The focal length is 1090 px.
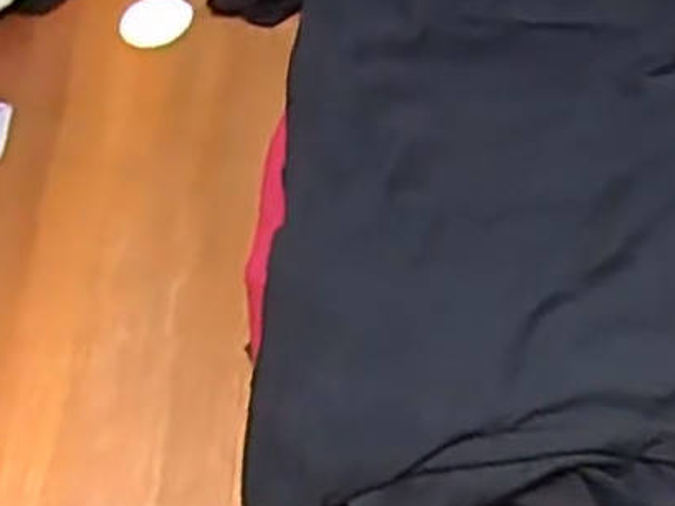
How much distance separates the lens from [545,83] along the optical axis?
806 millimetres

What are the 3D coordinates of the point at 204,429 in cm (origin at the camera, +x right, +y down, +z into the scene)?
(-9.2, 12.6, 79.9)

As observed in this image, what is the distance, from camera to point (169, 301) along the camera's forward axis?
0.91 meters

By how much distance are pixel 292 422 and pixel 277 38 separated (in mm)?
471

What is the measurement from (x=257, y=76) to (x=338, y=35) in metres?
0.20

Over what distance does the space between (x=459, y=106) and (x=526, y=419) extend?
28.0 cm

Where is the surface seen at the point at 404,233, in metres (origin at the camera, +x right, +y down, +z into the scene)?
(0.046, -0.013, 0.737)

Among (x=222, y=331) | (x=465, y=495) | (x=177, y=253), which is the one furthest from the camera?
(x=177, y=253)

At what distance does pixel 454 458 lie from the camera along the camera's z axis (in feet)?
1.96

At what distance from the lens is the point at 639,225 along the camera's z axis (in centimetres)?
73.4

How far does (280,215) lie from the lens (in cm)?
76.3

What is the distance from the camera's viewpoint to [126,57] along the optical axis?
1.05 meters

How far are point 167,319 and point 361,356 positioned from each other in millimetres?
261

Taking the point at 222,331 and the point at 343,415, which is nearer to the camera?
the point at 343,415

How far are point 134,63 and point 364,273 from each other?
0.43 metres

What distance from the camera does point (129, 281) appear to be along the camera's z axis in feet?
3.07

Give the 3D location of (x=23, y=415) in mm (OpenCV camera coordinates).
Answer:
(-231, 123, 870)

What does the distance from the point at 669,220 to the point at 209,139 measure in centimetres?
43.9

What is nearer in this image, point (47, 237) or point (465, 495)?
point (465, 495)

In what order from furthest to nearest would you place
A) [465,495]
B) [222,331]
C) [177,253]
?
[177,253] → [222,331] → [465,495]

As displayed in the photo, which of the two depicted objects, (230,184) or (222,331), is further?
(230,184)

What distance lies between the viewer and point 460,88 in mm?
799

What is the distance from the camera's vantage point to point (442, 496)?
23.41 inches
